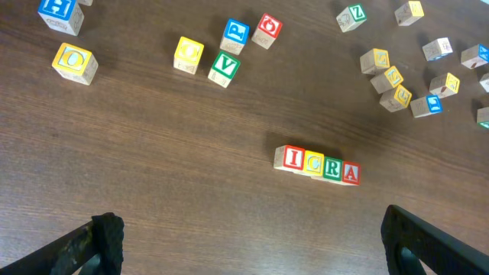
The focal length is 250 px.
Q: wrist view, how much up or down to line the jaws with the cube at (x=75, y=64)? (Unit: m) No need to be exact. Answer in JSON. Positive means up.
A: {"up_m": 0.03}
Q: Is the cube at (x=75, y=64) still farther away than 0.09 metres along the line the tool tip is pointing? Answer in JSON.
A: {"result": true}
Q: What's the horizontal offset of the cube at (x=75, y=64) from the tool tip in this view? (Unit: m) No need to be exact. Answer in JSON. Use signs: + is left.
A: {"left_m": 0.18}
